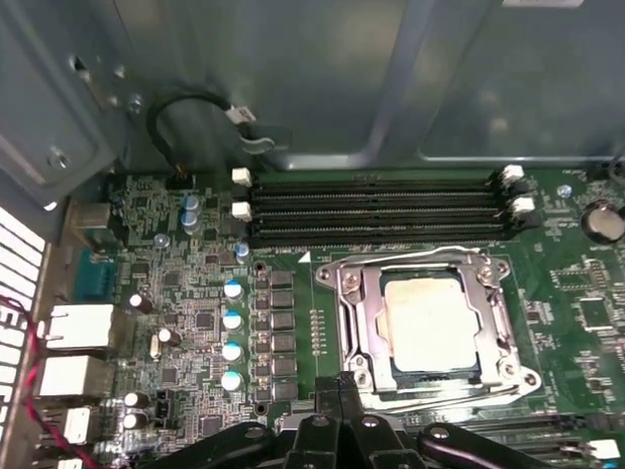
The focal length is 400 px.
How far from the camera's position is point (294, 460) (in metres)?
0.09

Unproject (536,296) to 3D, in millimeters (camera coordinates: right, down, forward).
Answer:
(116, 32, 206)

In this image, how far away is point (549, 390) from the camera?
18.6cm

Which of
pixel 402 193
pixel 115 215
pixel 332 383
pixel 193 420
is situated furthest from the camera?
pixel 402 193

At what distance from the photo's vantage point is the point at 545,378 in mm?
188

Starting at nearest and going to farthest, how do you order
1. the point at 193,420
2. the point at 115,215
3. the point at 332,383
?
the point at 332,383 < the point at 193,420 < the point at 115,215

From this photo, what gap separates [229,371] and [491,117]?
0.17m

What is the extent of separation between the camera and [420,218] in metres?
0.22

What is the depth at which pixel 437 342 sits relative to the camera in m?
0.18

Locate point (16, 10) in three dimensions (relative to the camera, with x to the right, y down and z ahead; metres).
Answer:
(-0.081, -0.061, 0.109)

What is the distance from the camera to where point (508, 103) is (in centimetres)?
19.1

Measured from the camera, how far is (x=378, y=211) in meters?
0.22

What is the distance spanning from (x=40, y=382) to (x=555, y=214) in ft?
0.86

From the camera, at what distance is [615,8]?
0.15 m

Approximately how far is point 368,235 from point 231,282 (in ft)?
0.24

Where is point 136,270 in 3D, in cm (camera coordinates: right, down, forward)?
(-8.6, 1.8, 19.6)

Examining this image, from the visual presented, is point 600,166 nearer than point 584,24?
No

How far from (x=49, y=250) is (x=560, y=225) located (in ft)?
0.84

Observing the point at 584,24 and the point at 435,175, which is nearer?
the point at 584,24

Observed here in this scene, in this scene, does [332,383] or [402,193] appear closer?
[332,383]

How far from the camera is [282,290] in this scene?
0.19m

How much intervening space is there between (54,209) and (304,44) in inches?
4.88
